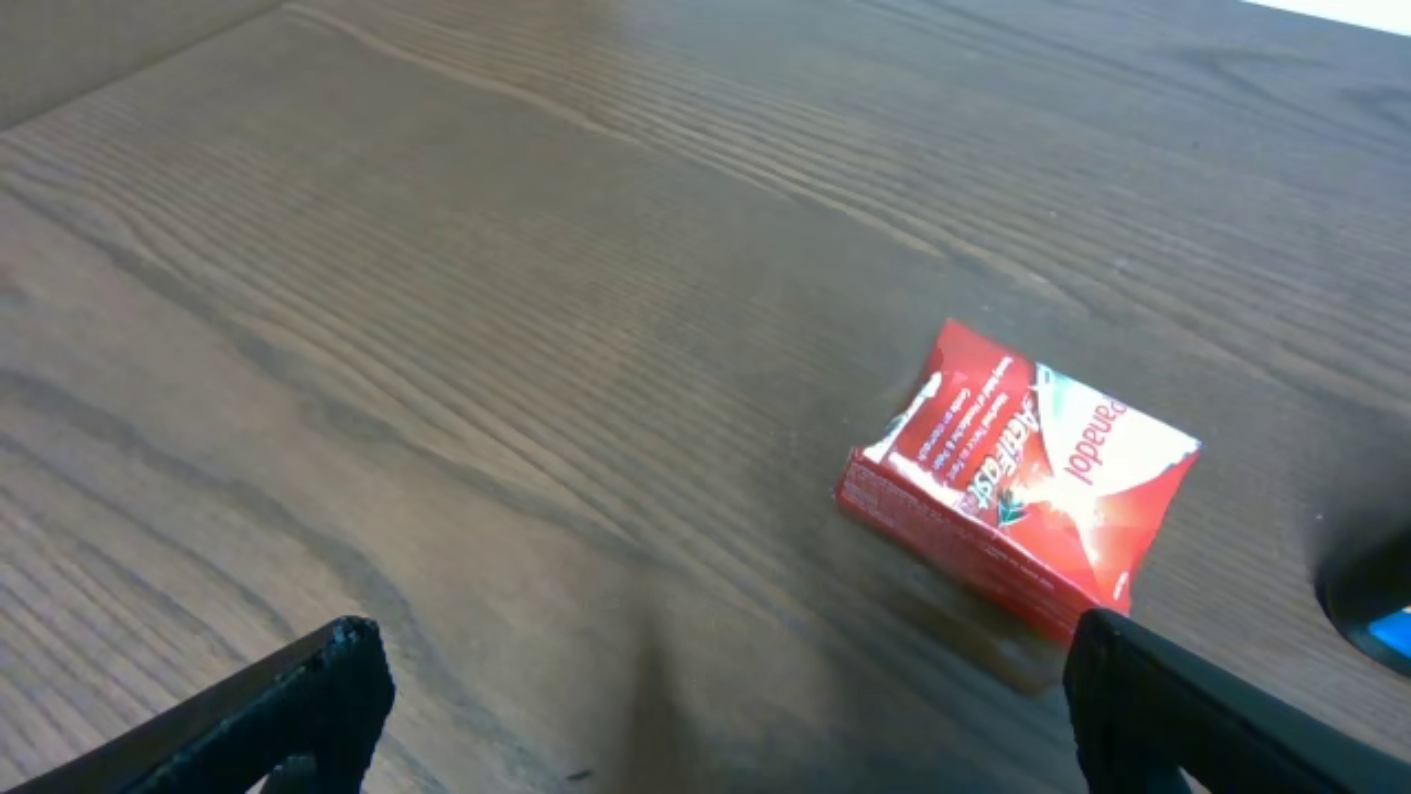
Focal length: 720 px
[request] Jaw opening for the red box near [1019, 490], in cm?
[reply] around 7.5 cm
